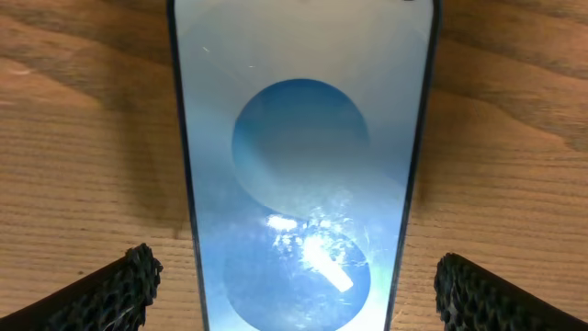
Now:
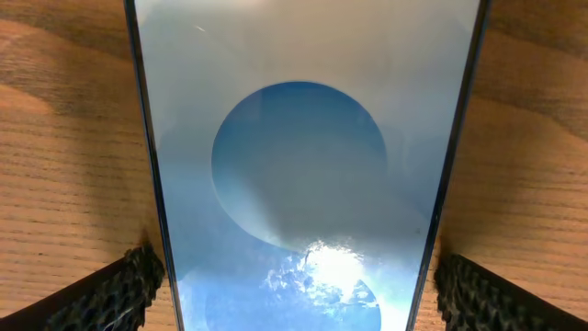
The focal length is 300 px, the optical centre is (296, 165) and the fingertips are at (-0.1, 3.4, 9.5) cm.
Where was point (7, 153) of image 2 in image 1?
[62, 142]
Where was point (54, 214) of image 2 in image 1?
[97, 194]
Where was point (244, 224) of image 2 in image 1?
[256, 196]
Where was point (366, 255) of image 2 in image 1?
[355, 221]
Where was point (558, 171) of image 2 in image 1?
[506, 149]
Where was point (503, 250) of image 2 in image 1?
[468, 217]
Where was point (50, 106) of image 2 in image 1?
[101, 103]
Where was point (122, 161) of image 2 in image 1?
[155, 148]
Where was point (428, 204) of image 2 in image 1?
[403, 177]
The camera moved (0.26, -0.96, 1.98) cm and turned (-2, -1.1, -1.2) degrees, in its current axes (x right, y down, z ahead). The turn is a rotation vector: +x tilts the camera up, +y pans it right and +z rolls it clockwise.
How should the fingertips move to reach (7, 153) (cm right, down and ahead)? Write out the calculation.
Same point in image 1: (62, 142)
Lens distortion: small
With the camera's turn undone = (62, 142) rotated by (2, 1.1, 1.2) degrees = (71, 127)
Shift in x = 71 − 7 = 64 px
Pixels from centre = 71 − 296 = -225 px
Depth = (focal length × move right − pixels from centre × move ahead) / shift = (300 × 0.26 − (-225) × 1.98) / 64 = (78 − (-445.5)) / 64 = 523.5 / 64 = 8.2 cm
Right of the camera = (x − centre x) × depth / focal length = (7 − 296) × 8.2 / 300 = -7.9 cm
Down from the camera = (y − centre y) × depth / focal length = (153 − 165) × 8.2 / 300 = -0.3 cm
From the fingertips = (right, down, depth) − fingertips = (-7.9, -0.3, 8.2) − (-0.1, 3.4, 9.5) = (-7.8, -3.7, -1.3) cm
Would closing now pinch that exact spot? no
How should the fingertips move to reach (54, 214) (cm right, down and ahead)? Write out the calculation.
Same point in image 1: (97, 194)
Lens distortion: small
With the camera's turn undone = (97, 194) rotated by (2, 1.1, 1.2) degrees = (105, 179)
Shift in x = 105 − 54 = 51 px
Pixels from centre = 105 − 296 = -191 px
Depth = (focal length × move right − pixels from centre × move ahead) / shift = (300 × 0.26 − (-191) × 1.98) / 51 = (78 − (-378.18)) / 51 = 456.18 / 51 = 8.9 cm
Right of the camera = (x − centre x) × depth / focal length = (54 − 296) × 8.9 / 300 = -7.2 cm
Down from the camera = (y − centre y) × depth / focal length = (214 − 165) × 8.9 / 300 = 1.5 cm
From the fingertips = (right, down, depth) − fingertips = (-7.2, 1.5, 8.9) − (-0.1, 3.4, 9.5) = (-7.1, -1.9, -0.6) cm
Would closing now pinch that exact spot? no
